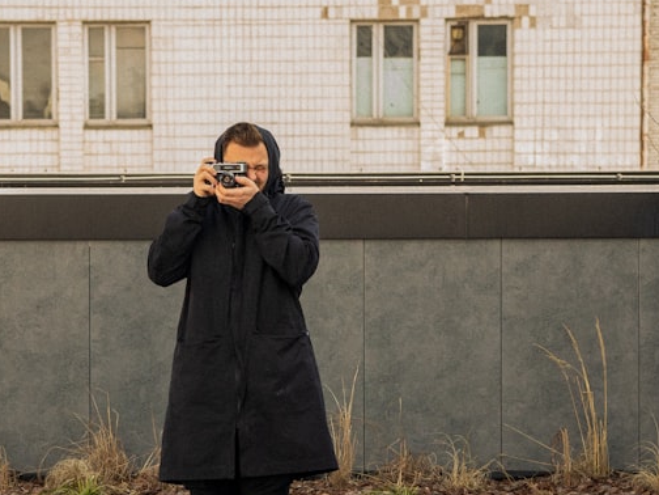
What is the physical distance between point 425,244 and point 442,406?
3.29 feet

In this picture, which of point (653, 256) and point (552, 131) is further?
point (552, 131)

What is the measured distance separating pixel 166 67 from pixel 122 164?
1.57m

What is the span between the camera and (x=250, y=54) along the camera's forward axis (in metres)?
23.6

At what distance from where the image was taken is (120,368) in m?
10.3

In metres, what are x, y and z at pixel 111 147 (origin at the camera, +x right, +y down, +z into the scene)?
(-3.09, -1.42, 24.05)

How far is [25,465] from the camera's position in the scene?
10.2m

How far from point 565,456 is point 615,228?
1574mm

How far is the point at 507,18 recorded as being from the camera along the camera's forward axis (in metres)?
23.7

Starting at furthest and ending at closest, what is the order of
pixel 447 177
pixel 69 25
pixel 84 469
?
pixel 69 25 > pixel 447 177 > pixel 84 469

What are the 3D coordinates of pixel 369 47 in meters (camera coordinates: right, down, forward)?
(0.55, -2.79, 23.94)

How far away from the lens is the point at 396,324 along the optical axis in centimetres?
1049

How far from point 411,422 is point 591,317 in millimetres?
1279

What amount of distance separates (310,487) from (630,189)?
9.38 feet

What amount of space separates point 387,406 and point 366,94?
13.9 metres

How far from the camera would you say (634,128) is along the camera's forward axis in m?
23.6

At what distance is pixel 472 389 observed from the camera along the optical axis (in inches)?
413

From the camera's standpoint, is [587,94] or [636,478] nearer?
[636,478]

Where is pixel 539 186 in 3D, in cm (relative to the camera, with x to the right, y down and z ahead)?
(133, -38, 1087)

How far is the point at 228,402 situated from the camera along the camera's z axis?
21.6 ft

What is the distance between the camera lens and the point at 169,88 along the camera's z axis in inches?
932

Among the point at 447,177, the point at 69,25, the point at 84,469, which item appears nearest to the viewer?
the point at 84,469

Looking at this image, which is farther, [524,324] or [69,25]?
[69,25]
